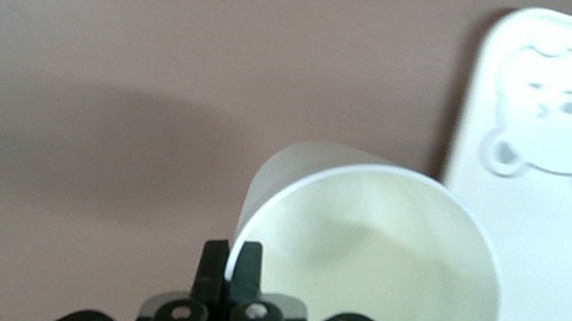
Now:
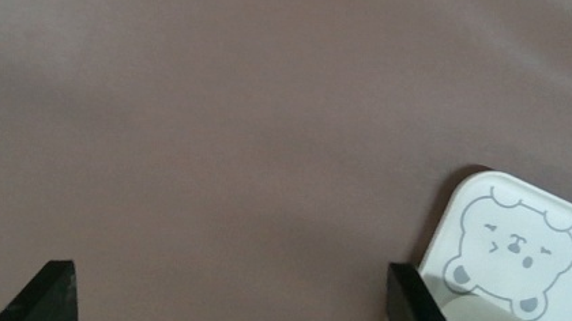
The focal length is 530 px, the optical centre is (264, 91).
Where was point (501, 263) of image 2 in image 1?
[554, 129]
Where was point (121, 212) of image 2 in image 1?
[48, 141]
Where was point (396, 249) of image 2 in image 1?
[417, 133]
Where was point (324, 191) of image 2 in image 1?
[310, 71]
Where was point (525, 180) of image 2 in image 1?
[571, 17]
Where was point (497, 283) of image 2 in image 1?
[553, 156]
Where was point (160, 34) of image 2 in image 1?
out of view
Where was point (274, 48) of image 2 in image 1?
out of view
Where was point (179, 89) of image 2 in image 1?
out of view
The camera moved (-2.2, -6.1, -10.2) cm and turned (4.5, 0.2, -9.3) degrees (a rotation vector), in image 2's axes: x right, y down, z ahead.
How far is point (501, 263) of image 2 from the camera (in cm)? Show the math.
Match in image 1: (554, 129)
Lens distortion: small
With the camera's turn undone = (554, 129) rotated by (-4.5, -0.2, 9.3) degrees = (542, 218)
Parallax in y = 218 − 263 = -45 px
Pixels from centre = 218 − 91 = 127 px
Depth = (focal length × move down − pixels from centre × move ahead) / parallax = (530 × (-6.1) − 127 × (-10.2)) / (-45) = (-3233 − (-1295.4)) / (-45) = -1937.6 / (-45) = 43.1 cm
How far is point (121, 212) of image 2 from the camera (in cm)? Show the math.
Match in image 1: (48, 141)
Lens distortion: small
With the camera's turn undone = (48, 141) rotated by (-4.5, -0.2, 9.3) degrees = (35, 147)
Parallax in x = 35 − 121 = -86 px
Pixels from centre = 35 − 264 = -229 px
Depth = (focal length × move right − pixels from centre × move ahead) / parallax = (530 × (-2.2) − (-229) × (-10.2)) / (-86) = (-1166 − 2335.8) / (-86) = -3501.8 / (-86) = 40.7 cm
